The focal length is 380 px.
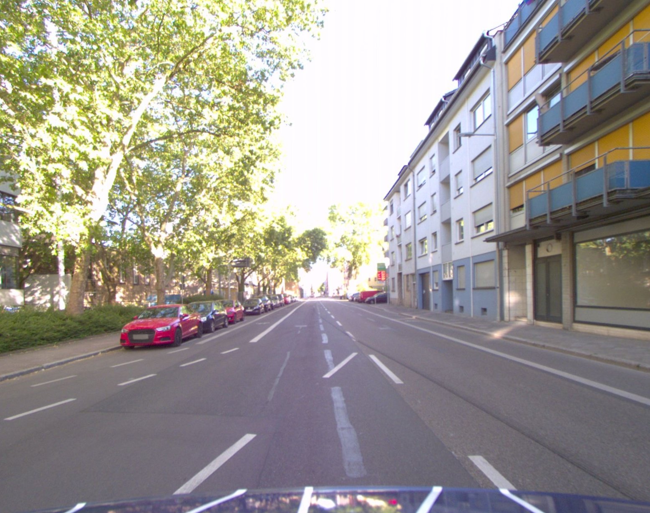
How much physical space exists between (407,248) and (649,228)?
26.5m

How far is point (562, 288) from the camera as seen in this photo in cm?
1382

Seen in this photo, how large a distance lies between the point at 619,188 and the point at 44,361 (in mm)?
15455

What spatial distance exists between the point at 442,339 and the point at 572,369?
5426 millimetres

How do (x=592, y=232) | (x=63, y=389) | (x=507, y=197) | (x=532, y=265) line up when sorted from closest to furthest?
(x=63, y=389) → (x=592, y=232) → (x=532, y=265) → (x=507, y=197)

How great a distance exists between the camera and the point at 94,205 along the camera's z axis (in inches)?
591

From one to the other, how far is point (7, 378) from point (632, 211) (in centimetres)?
1590

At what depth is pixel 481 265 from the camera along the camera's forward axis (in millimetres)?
20398

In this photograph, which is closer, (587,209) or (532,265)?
(587,209)

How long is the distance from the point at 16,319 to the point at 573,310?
729 inches

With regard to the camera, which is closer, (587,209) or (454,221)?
(587,209)

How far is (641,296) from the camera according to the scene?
13160mm

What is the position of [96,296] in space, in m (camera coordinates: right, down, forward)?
(-25.18, 4.57, 40.40)

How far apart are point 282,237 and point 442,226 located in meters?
13.2

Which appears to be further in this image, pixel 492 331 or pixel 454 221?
pixel 454 221

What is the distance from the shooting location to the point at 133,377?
7.97 m

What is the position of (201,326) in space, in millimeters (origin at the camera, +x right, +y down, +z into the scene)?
(-5031, 2892, 14923)

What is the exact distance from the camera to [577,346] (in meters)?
10.5

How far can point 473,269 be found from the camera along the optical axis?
21.2 metres

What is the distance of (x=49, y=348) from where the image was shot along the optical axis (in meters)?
11.7

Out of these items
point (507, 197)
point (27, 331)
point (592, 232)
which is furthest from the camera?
point (507, 197)

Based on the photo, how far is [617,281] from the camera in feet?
43.2

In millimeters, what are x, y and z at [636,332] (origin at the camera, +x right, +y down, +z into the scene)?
(8464, 2133, 10552)
